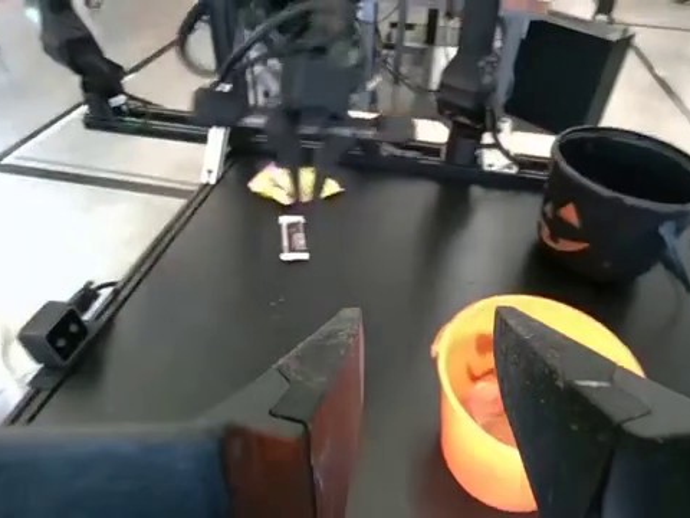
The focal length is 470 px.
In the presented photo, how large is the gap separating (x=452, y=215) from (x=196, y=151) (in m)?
1.984

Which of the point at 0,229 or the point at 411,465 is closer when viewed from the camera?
the point at 411,465

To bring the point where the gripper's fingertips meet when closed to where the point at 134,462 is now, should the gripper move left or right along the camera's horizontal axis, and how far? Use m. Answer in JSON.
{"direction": "left", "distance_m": 0.035}

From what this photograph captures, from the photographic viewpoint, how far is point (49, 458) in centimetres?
3.6

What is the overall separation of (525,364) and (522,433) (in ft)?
0.046

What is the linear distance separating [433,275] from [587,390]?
49.4cm

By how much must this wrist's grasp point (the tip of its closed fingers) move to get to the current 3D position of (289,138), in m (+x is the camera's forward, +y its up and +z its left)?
(0.288, 0.119, 0.065)

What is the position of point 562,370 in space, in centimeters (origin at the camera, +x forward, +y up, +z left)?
(7.2, -1.8, -3.5)

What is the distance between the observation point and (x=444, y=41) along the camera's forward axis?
330.9 cm

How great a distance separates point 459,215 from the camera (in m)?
0.642

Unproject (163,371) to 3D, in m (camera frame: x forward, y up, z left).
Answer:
(0.457, -0.107, 0.171)

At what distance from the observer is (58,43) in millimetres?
706

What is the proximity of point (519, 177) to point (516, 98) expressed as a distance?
7.073ft

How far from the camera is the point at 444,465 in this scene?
0.387m

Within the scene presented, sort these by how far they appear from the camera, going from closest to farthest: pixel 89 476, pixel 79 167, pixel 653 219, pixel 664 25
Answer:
pixel 89 476 < pixel 653 219 < pixel 79 167 < pixel 664 25

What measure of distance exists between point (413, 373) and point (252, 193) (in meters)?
0.362

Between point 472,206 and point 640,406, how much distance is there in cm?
62.5

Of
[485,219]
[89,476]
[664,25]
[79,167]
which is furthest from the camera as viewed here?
[664,25]

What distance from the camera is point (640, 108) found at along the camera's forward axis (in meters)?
2.878

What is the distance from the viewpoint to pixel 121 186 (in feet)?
7.005

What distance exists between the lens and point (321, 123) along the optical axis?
390 mm

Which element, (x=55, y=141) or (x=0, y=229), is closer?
(x=0, y=229)

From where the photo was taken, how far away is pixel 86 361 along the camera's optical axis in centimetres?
46.6

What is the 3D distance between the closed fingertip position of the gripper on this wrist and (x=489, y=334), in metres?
0.302

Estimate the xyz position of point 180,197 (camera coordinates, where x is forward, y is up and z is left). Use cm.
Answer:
(206.7, 26.4, 70.3)

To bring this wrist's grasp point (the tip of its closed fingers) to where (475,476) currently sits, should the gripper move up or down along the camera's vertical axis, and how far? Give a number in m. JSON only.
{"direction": "down", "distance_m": 0.146}

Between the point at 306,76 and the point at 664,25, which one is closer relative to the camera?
the point at 306,76
